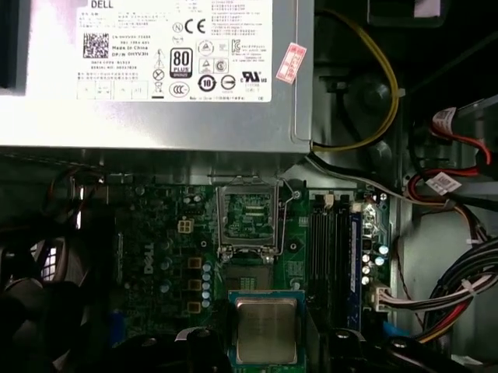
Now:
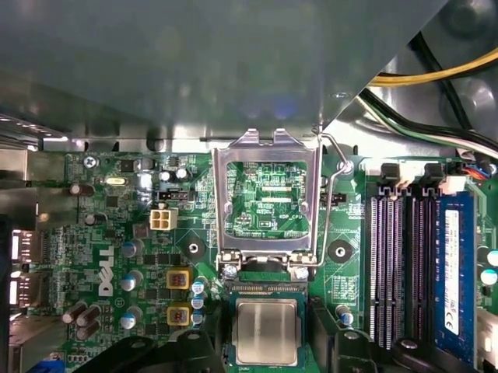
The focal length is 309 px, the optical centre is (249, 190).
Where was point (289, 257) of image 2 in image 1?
[262, 249]
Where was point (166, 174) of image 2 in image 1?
[188, 199]
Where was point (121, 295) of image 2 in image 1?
[158, 273]
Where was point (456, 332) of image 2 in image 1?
[354, 291]
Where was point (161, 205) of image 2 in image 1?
[184, 217]
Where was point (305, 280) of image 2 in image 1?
[271, 264]
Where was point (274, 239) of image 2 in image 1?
[253, 238]
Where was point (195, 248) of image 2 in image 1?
[204, 243]
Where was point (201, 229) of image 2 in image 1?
[208, 232]
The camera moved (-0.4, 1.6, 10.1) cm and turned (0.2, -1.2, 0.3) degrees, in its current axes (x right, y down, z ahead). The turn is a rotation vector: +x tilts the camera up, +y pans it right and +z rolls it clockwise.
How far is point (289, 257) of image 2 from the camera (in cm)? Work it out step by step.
In image 1: (262, 249)
Lens distortion: small
Without the rotation = (262, 249) rotated by (-0.2, 1.2, -0.3) degrees = (269, 250)
Shift in x = 269 − 289 = -20 px
Pixels from centre = 269 − 249 = 20 px
Depth = (focal length × move right − pixels from centre × move ahead) / shift = (309 × (-0.4) − 20 × 10.1) / (-20) = (-123.6 − 202) / (-20) = -325.6 / (-20) = 16.3 cm
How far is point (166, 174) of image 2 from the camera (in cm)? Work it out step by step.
In image 1: (188, 199)
Lens distortion: small
Without the rotation = (188, 199) rotated by (-0.2, 1.2, -0.3) degrees = (195, 200)
Shift in x = 195 − 166 = 29 px
Pixels from centre = 195 − 249 = -54 px
Depth = (focal length × move right − pixels from centre × move ahead) / shift = (309 × (-0.4) − (-54) × 10.1) / 29 = (-123.6 − (-545.4)) / 29 = 421.8 / 29 = 14.5 cm
